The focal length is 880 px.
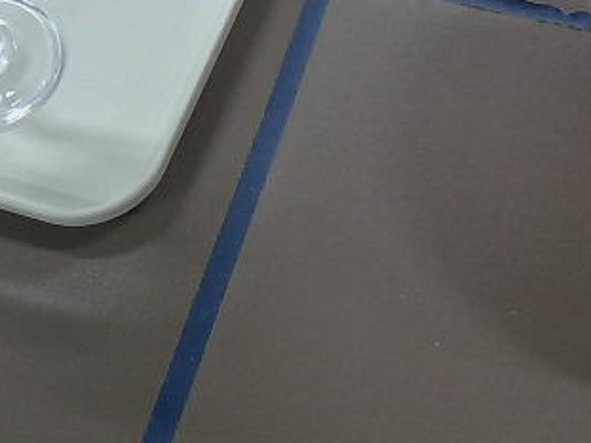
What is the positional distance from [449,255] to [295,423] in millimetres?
83

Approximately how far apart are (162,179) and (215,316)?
0.199ft

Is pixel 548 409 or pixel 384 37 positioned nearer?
pixel 548 409

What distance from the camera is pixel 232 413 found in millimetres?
297

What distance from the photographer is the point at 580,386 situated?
0.969 ft

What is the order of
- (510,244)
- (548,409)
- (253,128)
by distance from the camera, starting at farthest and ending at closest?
1. (253,128)
2. (510,244)
3. (548,409)

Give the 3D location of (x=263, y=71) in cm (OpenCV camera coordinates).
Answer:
(-1.3, -6.0, 36.3)

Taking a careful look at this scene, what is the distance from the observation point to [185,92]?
35.0 cm

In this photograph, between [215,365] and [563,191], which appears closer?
[215,365]

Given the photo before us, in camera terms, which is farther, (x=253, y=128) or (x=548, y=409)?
(x=253, y=128)

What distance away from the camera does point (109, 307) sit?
1.042 feet

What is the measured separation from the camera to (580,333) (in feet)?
1.00

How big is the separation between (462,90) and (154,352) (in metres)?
0.16

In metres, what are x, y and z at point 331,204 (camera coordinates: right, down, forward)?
(0.014, -0.006, 0.333)

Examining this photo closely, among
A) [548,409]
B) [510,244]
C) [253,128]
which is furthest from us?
[253,128]

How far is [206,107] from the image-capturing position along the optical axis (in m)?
0.36

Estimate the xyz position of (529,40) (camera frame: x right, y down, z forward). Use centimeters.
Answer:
(9.6, -7.4, 36.4)

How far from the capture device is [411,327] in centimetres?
30.8

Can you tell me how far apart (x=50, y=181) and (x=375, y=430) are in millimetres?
154

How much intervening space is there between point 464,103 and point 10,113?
179 millimetres

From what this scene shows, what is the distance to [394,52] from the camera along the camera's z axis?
0.36m

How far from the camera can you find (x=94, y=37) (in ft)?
1.22

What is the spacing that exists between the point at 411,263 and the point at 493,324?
0.121ft
